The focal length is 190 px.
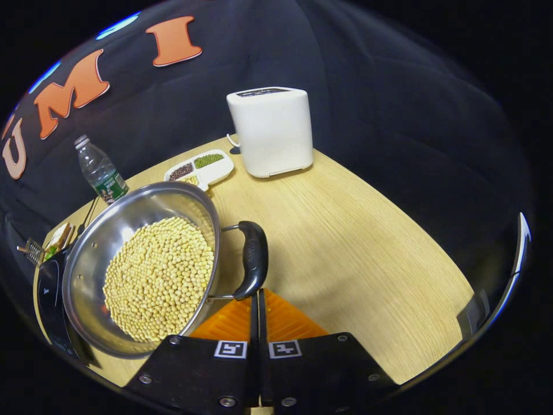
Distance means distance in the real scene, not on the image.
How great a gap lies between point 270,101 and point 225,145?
28.8 centimetres

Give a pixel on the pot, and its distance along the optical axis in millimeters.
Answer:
[139, 265], 190 millimeters

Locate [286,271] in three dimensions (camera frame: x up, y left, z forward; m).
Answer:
(-0.074, -0.011, 0.179)

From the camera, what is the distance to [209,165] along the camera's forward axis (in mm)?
348

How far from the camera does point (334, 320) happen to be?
13.2 centimetres

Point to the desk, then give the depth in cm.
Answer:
[347,242], 19.5 cm

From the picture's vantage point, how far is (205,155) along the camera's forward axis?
1.319 ft

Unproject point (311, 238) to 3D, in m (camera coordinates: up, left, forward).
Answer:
(-0.040, -0.041, 0.207)

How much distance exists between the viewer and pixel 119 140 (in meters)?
0.397

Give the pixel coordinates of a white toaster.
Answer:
[271,131]

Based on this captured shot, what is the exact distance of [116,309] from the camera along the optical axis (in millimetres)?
135

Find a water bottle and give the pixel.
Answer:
(100, 173)

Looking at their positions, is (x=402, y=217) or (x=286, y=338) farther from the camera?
(x=402, y=217)

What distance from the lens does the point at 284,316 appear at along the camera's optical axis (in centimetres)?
9.7

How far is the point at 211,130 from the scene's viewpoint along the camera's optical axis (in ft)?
1.779

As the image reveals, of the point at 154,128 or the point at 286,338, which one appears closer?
the point at 286,338

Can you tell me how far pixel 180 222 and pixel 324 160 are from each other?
0.902 ft

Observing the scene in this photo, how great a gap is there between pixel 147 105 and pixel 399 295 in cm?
73.6

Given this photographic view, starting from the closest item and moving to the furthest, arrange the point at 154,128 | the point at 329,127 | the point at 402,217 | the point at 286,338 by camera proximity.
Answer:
the point at 286,338 → the point at 402,217 → the point at 154,128 → the point at 329,127

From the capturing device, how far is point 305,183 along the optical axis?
286 mm

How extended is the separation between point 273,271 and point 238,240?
0.066 meters

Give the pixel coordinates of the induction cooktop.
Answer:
(50,300)
